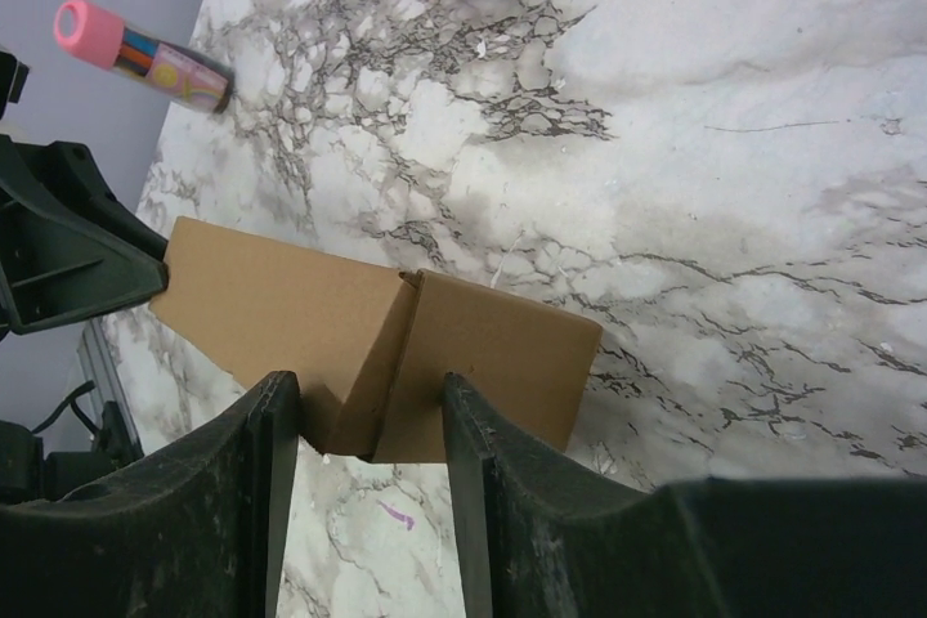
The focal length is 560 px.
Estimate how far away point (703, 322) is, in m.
0.172
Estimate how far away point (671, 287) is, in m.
0.181
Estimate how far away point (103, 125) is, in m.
0.636
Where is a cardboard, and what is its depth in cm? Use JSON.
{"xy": [276, 305], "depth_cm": 18.0}
